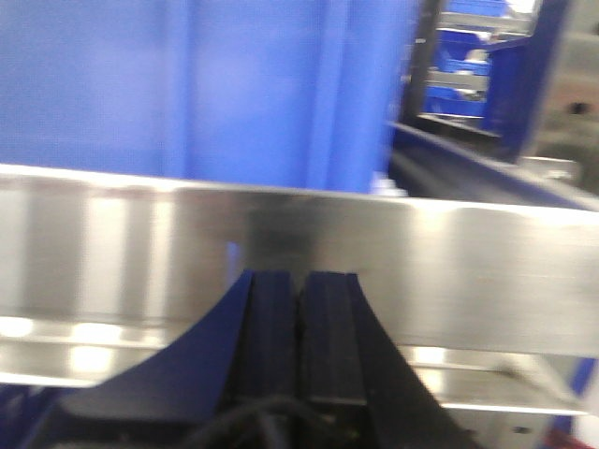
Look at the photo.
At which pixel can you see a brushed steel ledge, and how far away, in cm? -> (469, 262), 21 cm
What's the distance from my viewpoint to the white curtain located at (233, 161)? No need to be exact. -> Not found.
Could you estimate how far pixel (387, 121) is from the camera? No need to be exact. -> 21 cm.
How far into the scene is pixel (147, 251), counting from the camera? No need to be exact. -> 20 cm.
